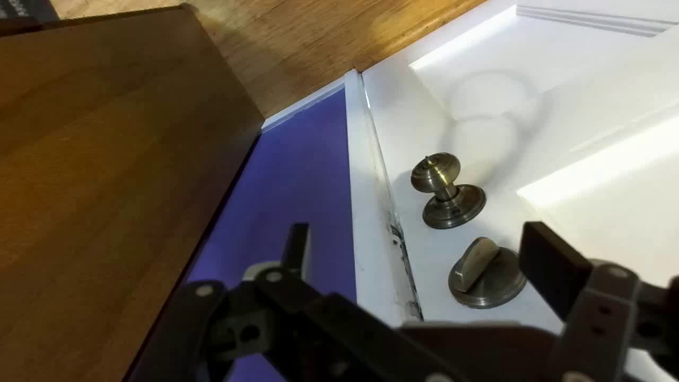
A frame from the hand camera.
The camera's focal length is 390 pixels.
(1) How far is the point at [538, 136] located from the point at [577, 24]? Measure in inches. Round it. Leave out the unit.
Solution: 16
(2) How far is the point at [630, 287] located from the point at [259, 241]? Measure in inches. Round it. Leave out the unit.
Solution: 21
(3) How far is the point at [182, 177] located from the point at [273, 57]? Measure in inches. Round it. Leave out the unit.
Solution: 23
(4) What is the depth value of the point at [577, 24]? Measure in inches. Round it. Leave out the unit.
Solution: 28
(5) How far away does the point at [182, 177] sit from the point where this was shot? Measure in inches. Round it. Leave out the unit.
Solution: 29
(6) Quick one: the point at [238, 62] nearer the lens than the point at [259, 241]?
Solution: No
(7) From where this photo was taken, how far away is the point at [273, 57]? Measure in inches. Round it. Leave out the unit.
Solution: 46
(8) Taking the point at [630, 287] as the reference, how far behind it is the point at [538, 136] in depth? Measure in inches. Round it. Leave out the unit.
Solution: 13
